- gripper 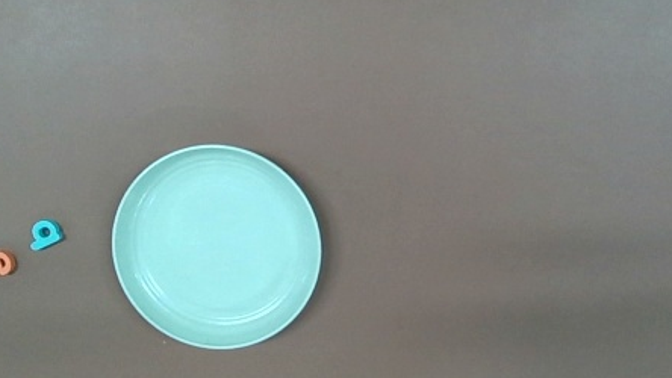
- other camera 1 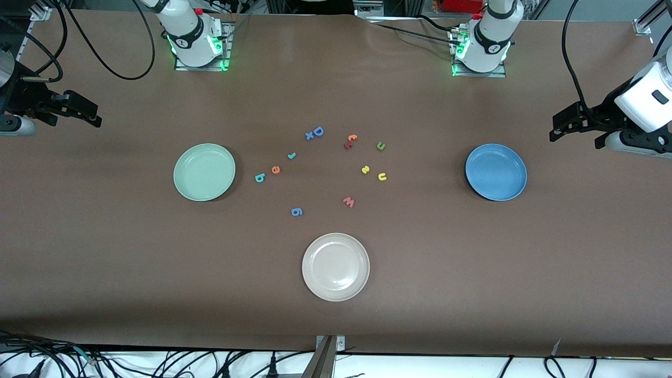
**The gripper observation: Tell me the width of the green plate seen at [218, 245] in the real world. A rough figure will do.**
Around 20 cm across.

